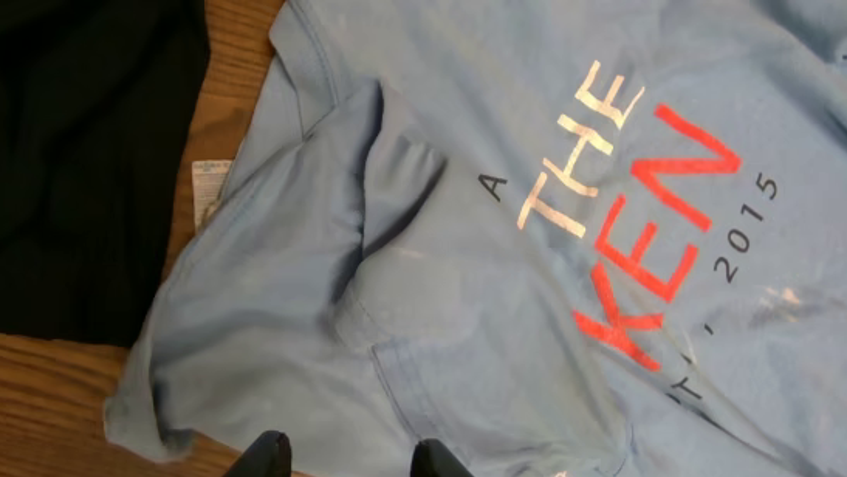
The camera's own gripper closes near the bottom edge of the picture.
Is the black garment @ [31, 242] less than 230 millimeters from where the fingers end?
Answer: yes
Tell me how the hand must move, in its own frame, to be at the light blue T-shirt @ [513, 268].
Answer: right by 77 millimeters, down by 29 millimeters, forward by 148 millimeters
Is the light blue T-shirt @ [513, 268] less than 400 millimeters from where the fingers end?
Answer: yes
